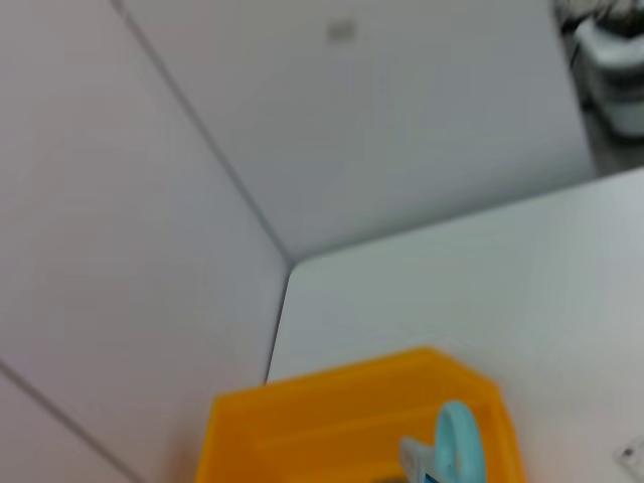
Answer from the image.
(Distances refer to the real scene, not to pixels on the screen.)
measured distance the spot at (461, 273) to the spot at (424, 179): 6 inches
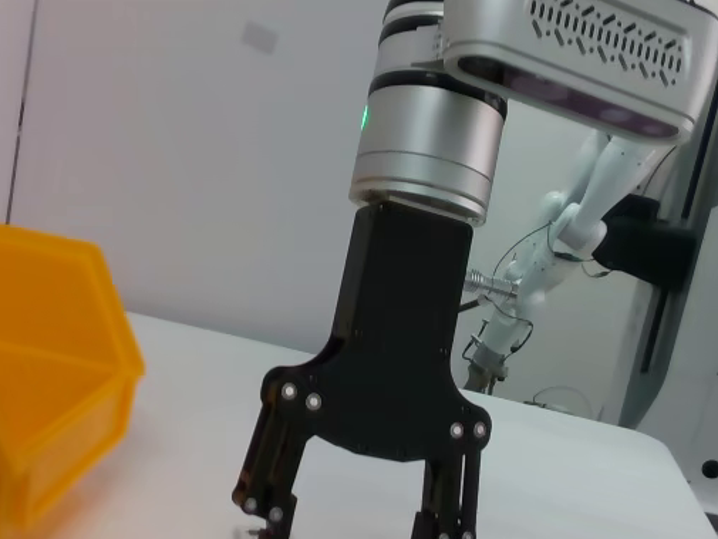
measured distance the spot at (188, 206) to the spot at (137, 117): 4 inches
